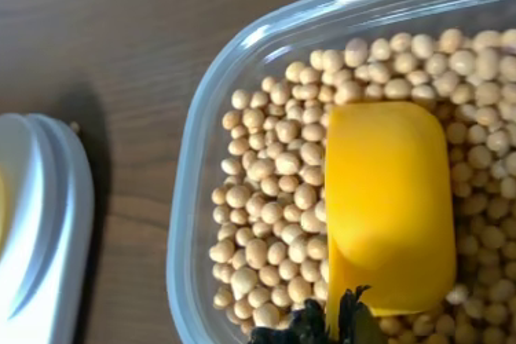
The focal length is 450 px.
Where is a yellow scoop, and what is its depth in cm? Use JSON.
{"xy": [388, 193], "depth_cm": 10.9}
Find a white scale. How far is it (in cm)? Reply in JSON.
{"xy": [0, 337], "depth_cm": 27.5}
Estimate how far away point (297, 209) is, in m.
0.137
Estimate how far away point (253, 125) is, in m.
0.149
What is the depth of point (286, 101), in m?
0.148
